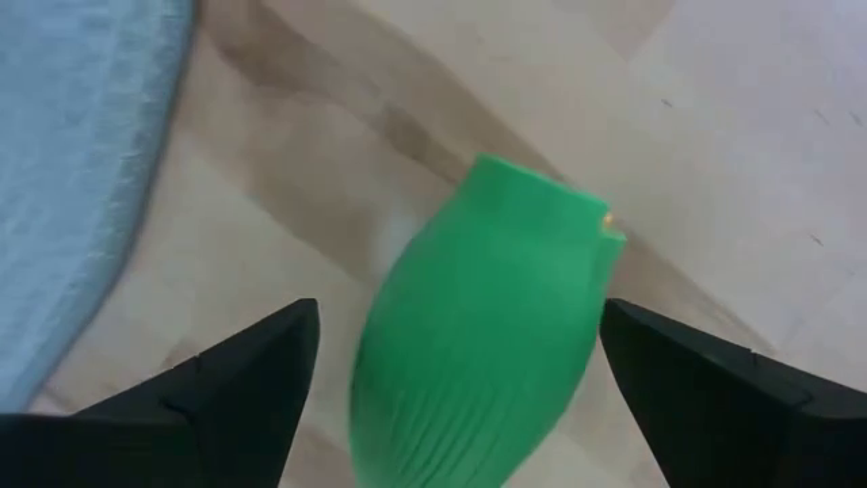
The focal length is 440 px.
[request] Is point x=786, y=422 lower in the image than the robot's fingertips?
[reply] Yes.
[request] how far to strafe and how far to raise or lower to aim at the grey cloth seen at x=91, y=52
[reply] Left by 9.7 centimeters, then up by 6.2 centimeters.
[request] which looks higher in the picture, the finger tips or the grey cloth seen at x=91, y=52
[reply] The grey cloth seen at x=91, y=52.
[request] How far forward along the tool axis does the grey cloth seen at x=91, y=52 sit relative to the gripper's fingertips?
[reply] Approx. 2.4 centimeters.
